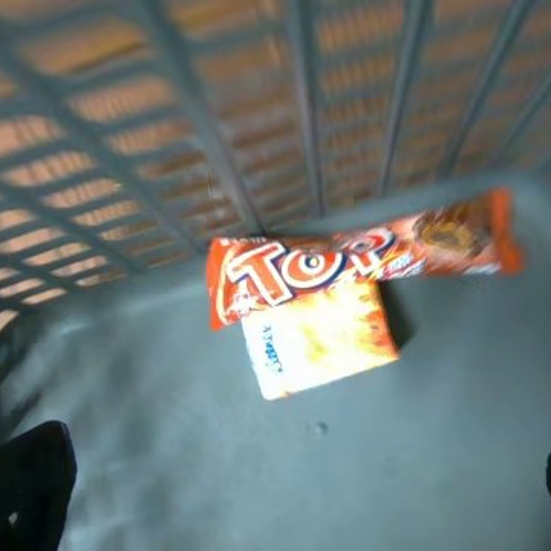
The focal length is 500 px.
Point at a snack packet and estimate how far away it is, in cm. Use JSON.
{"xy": [452, 239], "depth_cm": 27.2}
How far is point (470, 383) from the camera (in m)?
0.28
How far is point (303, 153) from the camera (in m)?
0.20
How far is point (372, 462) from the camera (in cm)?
27.8
